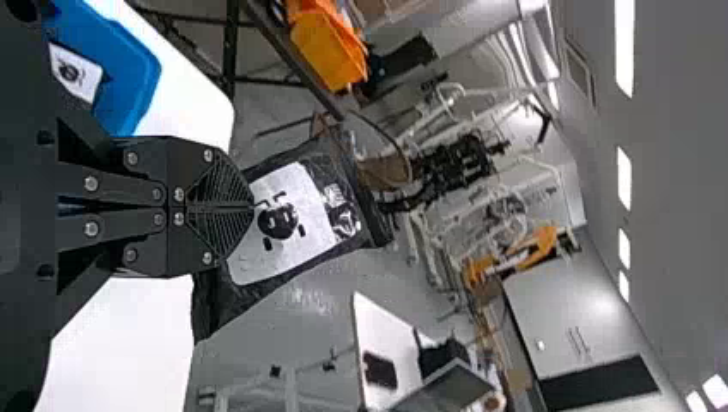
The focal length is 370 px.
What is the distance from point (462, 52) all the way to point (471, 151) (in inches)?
86.53

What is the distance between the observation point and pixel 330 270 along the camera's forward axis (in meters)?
2.460

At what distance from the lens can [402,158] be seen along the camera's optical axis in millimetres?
2250

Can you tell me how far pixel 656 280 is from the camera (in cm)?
565.8

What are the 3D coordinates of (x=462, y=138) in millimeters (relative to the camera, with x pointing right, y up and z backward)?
(737, 526, -2960)

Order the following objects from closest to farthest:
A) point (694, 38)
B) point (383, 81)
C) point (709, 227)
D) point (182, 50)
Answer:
1. point (182, 50)
2. point (694, 38)
3. point (709, 227)
4. point (383, 81)

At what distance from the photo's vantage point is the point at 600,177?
237.38 inches

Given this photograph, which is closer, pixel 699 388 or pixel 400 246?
pixel 400 246

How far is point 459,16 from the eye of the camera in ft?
16.384

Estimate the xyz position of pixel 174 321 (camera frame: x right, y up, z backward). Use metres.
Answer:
(-0.247, -0.148, -0.467)

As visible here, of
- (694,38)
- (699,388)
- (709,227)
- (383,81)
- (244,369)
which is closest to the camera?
(244,369)

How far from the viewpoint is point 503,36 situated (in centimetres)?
452.9

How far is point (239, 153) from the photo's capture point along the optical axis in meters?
2.111

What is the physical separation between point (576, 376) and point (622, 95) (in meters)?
6.799

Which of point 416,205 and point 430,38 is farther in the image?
point 430,38

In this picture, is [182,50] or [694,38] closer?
[182,50]

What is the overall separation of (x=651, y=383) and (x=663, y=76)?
7.346 metres

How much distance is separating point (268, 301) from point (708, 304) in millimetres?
5069

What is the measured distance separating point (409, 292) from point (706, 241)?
117.11 inches

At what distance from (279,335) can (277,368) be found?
616mm

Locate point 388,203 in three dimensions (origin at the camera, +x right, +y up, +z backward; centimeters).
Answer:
(17.3, 0.8, -341.7)

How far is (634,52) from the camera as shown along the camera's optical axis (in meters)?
3.340

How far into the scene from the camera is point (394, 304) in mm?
3160
